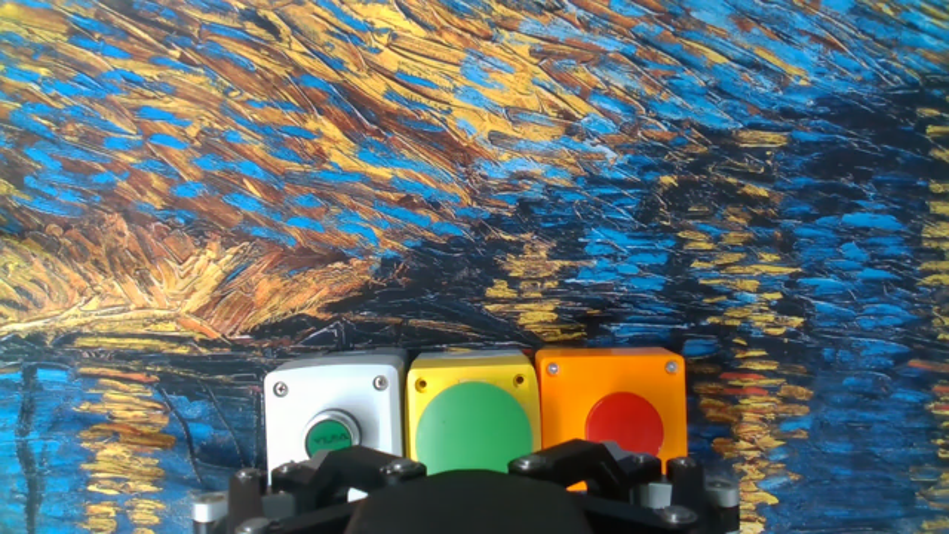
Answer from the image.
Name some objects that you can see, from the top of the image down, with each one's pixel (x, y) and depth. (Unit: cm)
- orange push button box: [633, 399], 34.2 cm
- white push button box: [334, 401], 35.1 cm
- yellow push button box: [466, 410], 34.1 cm

